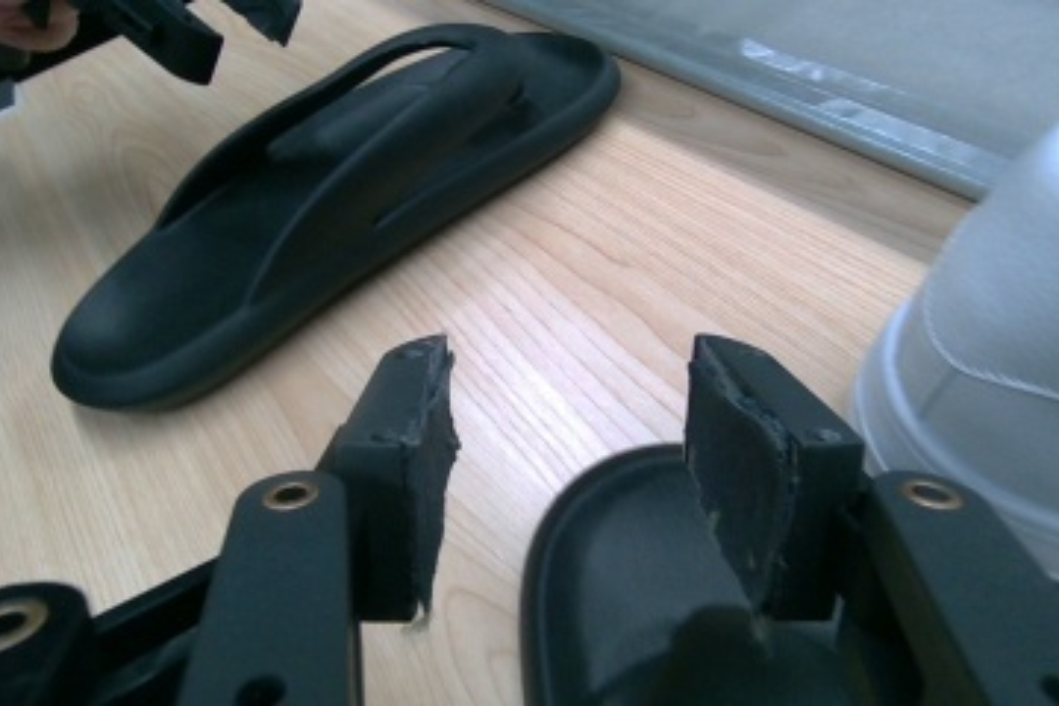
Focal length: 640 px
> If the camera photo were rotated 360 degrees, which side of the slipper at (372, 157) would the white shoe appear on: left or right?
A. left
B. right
B.
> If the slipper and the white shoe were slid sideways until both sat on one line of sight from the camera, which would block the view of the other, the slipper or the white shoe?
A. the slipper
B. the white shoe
B.
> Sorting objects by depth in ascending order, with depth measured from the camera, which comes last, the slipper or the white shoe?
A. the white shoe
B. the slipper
B.
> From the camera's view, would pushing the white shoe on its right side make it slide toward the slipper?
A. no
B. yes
B.
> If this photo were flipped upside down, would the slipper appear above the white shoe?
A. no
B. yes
A.
